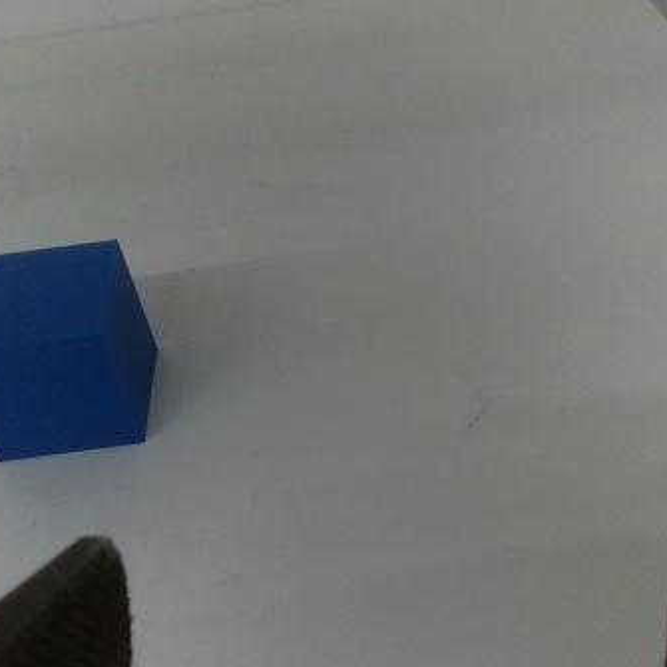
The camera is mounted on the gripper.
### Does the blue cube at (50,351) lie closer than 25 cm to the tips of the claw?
yep

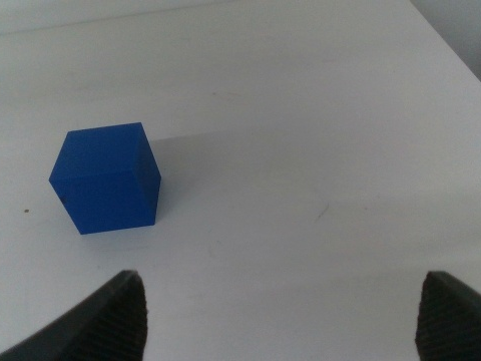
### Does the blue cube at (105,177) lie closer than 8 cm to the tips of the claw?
nope

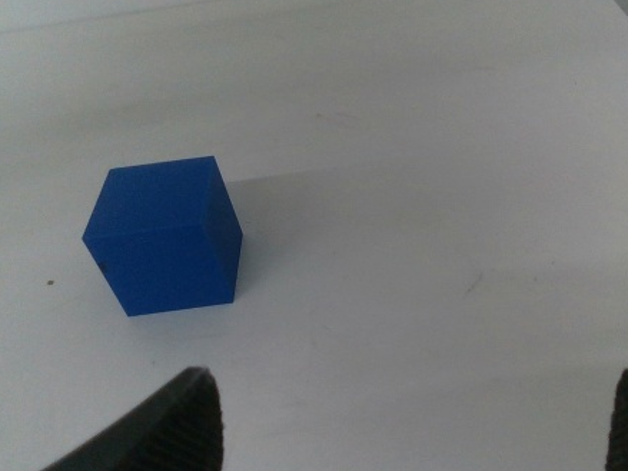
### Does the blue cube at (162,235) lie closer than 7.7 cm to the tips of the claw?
nope

